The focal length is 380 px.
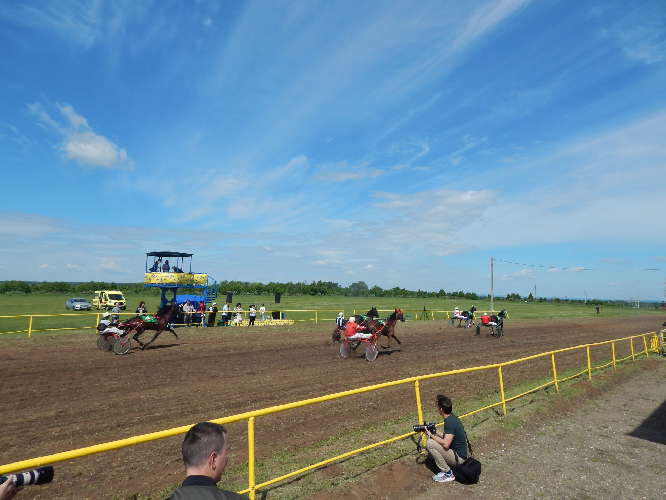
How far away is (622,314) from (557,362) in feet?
180

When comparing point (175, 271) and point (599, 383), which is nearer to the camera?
point (599, 383)

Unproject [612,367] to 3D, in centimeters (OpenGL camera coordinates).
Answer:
(1043, -440, -1409)

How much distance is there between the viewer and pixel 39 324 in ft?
81.1

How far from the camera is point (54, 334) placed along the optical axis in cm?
1791

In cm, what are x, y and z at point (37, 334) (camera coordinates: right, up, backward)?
(-1408, -402, -1797)

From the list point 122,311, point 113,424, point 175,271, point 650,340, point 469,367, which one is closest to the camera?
point 113,424

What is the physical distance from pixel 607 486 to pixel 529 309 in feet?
197

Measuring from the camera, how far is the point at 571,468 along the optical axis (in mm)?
6023

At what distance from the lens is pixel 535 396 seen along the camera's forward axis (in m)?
9.88

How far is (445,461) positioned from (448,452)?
0.49 ft

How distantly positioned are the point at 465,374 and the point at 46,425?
11.0m

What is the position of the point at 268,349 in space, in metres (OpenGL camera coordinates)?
(-2.73, -4.21, -15.95)

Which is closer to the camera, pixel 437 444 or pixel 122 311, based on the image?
pixel 437 444

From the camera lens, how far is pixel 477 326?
76.7ft

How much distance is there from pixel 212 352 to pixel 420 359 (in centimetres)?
822

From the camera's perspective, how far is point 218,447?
7.70 ft

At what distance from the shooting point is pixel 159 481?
5102 millimetres

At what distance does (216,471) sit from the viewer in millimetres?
2289

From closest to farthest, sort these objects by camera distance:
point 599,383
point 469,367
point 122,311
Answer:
point 599,383 → point 469,367 → point 122,311

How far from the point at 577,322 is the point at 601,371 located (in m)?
26.8

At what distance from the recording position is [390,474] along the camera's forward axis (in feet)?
18.3
